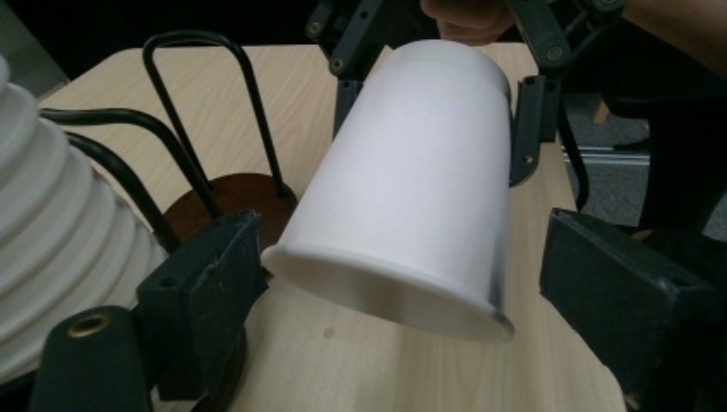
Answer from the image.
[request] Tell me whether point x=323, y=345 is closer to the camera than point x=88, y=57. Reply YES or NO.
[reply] YES
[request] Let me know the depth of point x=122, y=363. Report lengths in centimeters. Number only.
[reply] 5.2
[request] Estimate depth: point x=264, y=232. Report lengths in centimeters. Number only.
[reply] 26.0
